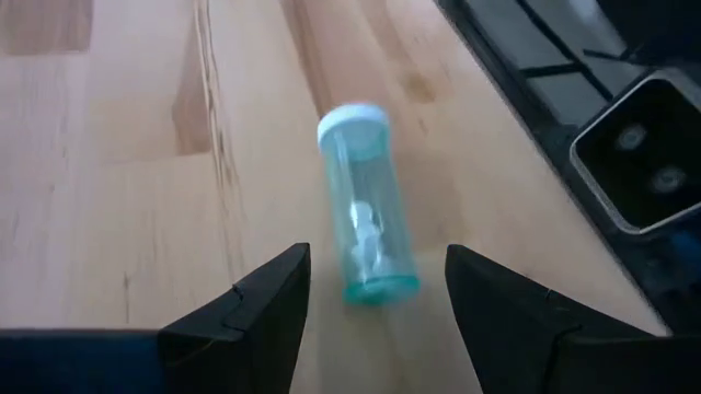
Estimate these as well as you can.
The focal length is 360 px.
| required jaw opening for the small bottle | 0.023m |
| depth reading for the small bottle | 0.107m |
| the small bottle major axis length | 0.067m |
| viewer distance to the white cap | 0.121m |
